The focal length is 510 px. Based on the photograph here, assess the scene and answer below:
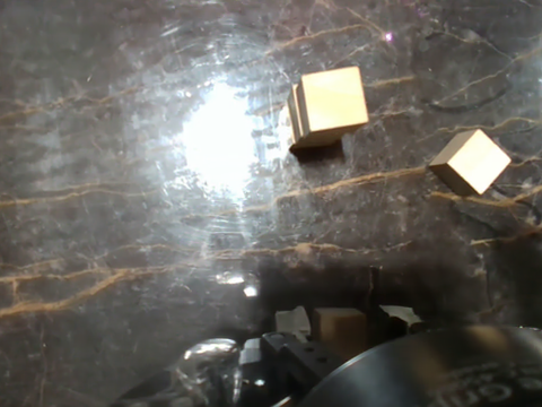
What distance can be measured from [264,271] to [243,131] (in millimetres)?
63

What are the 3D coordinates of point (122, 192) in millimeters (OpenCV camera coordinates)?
(-66, -5, 224)

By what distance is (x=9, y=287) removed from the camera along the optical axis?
220 mm

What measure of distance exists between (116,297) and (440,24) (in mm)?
189

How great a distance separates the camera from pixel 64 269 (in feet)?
0.73

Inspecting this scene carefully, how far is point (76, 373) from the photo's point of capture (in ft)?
0.73

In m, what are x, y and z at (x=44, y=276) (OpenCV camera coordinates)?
(-0.099, 0.032, 0.221)

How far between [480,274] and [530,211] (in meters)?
0.04

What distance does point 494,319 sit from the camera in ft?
0.77

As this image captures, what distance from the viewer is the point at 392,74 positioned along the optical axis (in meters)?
0.23

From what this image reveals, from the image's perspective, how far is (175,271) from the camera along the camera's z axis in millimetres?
225

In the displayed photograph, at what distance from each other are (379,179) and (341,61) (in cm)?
5.5

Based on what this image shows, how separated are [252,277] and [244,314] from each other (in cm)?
1.7

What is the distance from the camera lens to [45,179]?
222 mm

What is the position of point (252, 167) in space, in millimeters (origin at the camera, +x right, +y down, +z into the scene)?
(-8, -16, 228)

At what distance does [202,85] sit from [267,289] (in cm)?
9.6

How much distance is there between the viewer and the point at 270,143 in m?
0.23

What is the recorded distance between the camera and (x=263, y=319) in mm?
227
